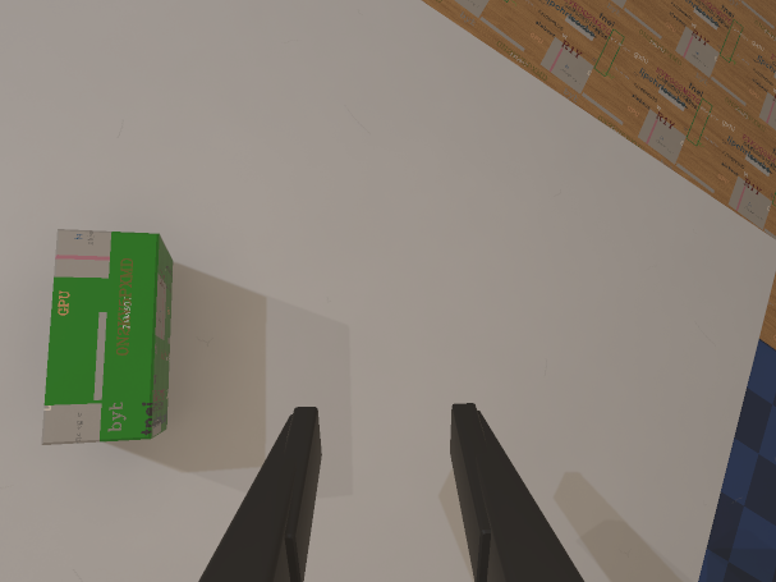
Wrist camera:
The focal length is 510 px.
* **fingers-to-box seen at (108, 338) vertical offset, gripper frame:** 1.4 centimeters up
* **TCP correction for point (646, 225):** 15.1 centimeters to the right; 1.4 centimeters up
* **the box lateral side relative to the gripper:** left
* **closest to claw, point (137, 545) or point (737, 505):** point (137, 545)
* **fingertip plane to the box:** 2.9 centimeters
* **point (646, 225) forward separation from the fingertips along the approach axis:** 16.2 centimeters
